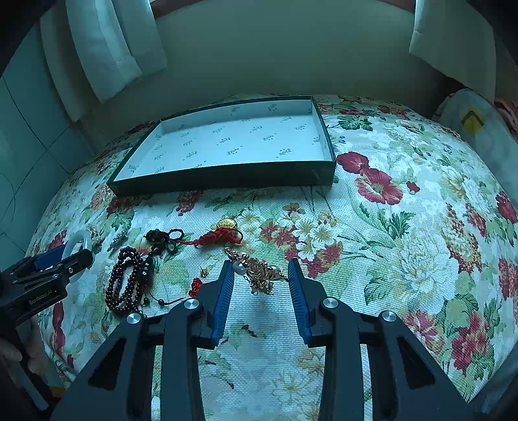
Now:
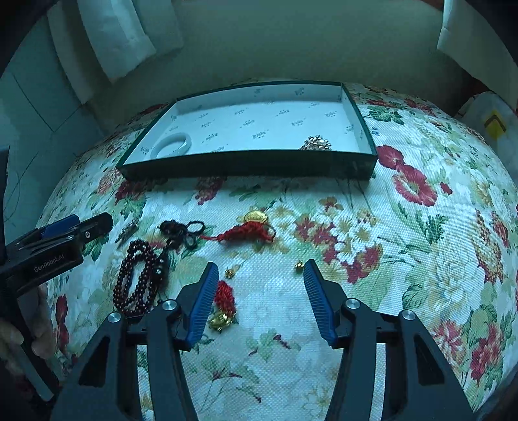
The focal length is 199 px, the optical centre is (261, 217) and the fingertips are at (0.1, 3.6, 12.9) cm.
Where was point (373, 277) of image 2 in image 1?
[333, 271]
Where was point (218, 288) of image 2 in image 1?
[193, 285]
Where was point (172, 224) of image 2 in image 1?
[156, 233]
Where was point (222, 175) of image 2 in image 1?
[200, 189]
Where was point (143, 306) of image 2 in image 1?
[131, 304]
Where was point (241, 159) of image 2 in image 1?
[216, 174]
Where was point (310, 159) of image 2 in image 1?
[276, 170]
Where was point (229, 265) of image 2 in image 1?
[203, 265]
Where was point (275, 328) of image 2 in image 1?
[243, 319]
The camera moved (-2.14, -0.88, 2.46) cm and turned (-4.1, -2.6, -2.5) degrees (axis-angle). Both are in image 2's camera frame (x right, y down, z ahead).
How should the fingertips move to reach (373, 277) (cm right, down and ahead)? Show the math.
In image 1: (333, 271)
Lens distortion: too large to triangulate
Depth by eye ≈ 13.5 cm
Right of the camera ≈ 8.9 cm
Down from the camera ≈ 4.8 cm
Offset = (right, down, depth) − fingertips = (8.9, 4.8, 13.5) − (0.1, 3.6, 12.9) = (8.8, 1.2, 0.6) cm
If I closed now, would that point be between the fingertips? no
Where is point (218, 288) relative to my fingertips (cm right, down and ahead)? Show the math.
In image 1: (193, 285)
Lens distortion: too large to triangulate
Depth by eye ≈ 14.0 cm
Right of the camera ≈ -3.2 cm
Down from the camera ≈ 5.3 cm
Offset = (right, down, depth) − fingertips = (-3.2, 5.3, 14.0) − (0.1, 3.6, 12.9) = (-3.3, 1.7, 1.1) cm
If I closed now, would that point be between the fingertips? no
